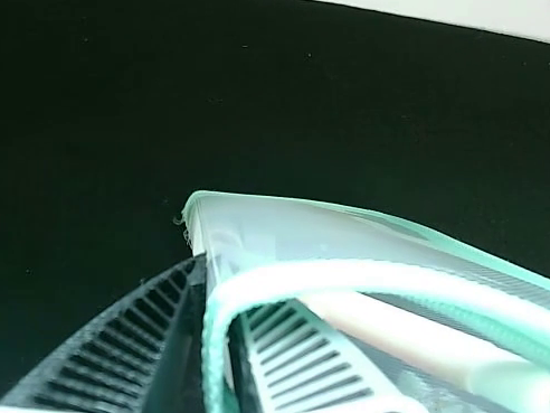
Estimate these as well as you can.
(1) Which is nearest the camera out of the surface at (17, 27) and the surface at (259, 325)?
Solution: the surface at (259, 325)
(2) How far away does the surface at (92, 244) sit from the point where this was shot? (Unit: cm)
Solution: around 27.6 cm
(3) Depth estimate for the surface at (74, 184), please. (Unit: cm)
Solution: around 28.4 cm
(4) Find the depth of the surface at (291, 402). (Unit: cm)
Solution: around 8.7 cm
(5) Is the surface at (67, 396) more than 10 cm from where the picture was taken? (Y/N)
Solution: N
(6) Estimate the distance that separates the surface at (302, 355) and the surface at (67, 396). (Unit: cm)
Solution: around 4.2 cm
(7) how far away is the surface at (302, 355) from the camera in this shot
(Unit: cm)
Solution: around 9.8 cm
